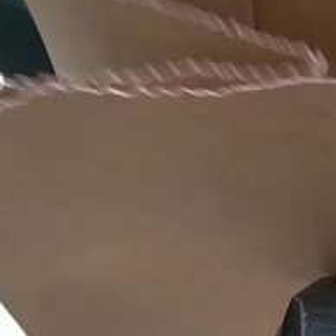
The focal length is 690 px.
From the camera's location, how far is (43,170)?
9.6 centimetres

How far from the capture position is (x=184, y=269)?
0.102 metres

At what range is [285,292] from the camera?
0.100m

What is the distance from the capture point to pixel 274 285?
0.100m

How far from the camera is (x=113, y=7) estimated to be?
4.30 inches

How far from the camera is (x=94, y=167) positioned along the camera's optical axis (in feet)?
0.312

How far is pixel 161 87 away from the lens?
3.59 inches

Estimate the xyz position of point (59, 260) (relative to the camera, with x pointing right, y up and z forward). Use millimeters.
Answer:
(-16, -14, 105)

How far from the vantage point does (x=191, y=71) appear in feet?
0.309

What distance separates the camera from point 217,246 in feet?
0.322

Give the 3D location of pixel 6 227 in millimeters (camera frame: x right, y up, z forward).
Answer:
(-23, -9, 103)

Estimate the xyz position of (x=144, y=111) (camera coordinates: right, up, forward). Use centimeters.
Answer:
(-0.3, 0.7, 9.0)
